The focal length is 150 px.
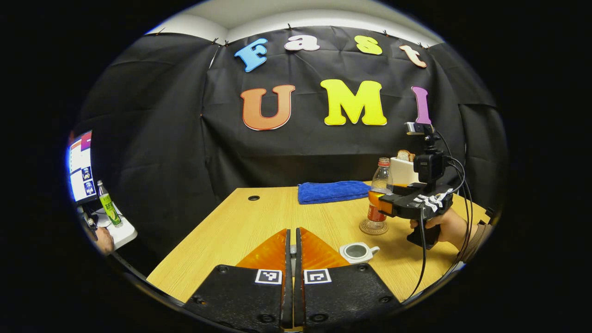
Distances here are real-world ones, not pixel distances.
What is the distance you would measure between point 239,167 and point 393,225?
774 millimetres

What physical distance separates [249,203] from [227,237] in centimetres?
24.1

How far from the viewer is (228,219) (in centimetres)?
43.0

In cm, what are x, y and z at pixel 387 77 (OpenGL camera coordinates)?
(55.5, 61.5, -58.0)

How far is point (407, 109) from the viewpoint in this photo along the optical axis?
0.590 metres

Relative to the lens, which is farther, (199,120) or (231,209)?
(199,120)

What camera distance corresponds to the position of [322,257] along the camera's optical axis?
91mm

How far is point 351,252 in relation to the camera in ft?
0.745

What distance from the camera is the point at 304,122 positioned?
704 millimetres

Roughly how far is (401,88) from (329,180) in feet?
2.561

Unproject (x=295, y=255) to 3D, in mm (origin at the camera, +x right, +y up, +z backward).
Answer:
(1, -79, -100)

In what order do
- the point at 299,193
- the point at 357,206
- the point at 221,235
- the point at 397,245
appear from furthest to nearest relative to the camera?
1. the point at 299,193
2. the point at 357,206
3. the point at 221,235
4. the point at 397,245

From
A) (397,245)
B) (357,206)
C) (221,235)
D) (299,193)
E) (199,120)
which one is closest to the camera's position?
(397,245)

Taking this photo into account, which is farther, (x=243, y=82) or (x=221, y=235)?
(x=243, y=82)

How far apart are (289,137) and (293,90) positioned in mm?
302

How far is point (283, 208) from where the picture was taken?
52.8 centimetres

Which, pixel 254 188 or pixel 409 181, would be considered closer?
pixel 409 181

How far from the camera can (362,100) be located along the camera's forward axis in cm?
63.8

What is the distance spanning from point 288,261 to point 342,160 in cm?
67.5

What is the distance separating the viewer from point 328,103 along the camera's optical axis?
2.212 feet

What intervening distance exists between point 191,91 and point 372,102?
40.60 inches

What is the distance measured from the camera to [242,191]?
0.711 metres

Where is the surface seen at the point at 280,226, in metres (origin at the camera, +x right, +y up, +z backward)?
(-0.039, -0.194, -0.404)
